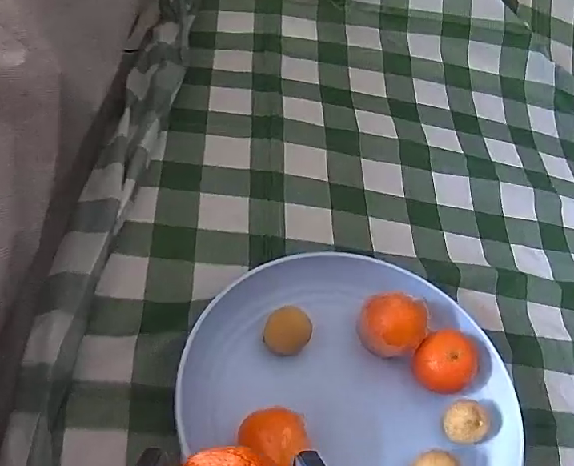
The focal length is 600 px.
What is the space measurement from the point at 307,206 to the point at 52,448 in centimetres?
23.0

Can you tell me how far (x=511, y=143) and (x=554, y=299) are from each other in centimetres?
16.2

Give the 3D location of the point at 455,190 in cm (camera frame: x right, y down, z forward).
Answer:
(13.2, -3.6, 45.6)

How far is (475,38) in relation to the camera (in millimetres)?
535

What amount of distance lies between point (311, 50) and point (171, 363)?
1.066 feet

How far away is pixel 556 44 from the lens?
556 millimetres

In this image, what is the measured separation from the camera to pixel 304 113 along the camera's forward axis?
46.5 cm

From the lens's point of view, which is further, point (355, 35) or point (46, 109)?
point (355, 35)

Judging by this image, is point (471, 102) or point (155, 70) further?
point (471, 102)

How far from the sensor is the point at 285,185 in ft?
1.35

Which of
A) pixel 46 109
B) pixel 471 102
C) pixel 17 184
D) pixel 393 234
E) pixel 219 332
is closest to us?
pixel 17 184

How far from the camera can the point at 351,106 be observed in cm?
48.4

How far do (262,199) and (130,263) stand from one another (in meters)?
0.10

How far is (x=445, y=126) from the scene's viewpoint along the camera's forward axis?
499mm

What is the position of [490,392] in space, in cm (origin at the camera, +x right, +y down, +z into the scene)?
(12.0, 9.0, 32.5)

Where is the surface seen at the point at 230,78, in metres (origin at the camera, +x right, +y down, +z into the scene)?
(-0.044, -0.127, 0.473)

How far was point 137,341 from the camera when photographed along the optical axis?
310mm

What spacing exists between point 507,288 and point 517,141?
17.2 centimetres

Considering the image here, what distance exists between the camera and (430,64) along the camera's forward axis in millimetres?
536

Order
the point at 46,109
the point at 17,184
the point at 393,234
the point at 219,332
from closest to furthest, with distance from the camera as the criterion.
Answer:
the point at 17,184
the point at 46,109
the point at 219,332
the point at 393,234

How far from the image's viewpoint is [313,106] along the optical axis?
1.551 feet

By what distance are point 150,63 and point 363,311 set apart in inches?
9.63

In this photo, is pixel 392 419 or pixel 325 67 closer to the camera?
pixel 392 419
